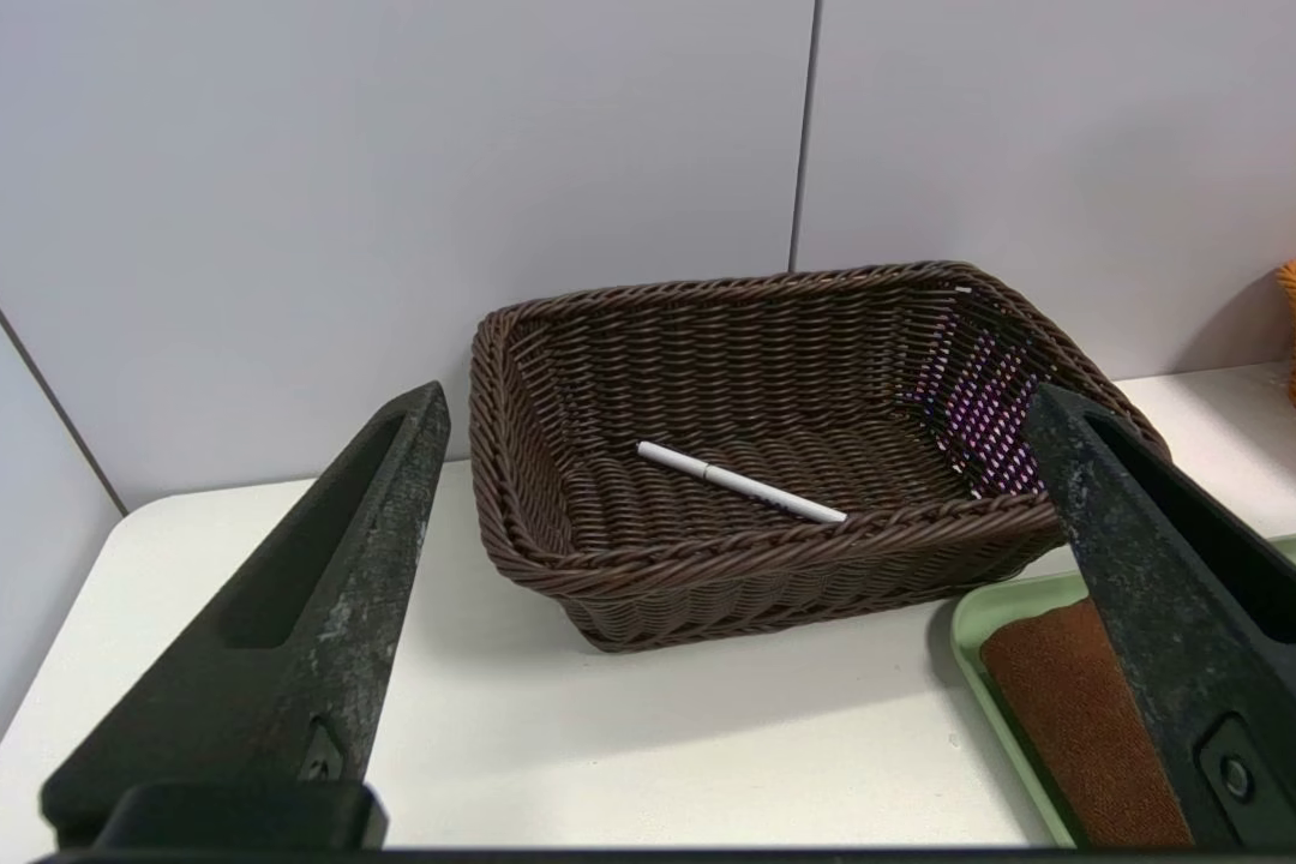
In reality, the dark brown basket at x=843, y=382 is 19.0 centimetres wide.
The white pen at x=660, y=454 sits 45.8 centimetres from the camera.
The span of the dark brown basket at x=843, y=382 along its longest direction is 29.7 centimetres.
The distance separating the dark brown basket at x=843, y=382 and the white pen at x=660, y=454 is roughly 12.4 centimetres.
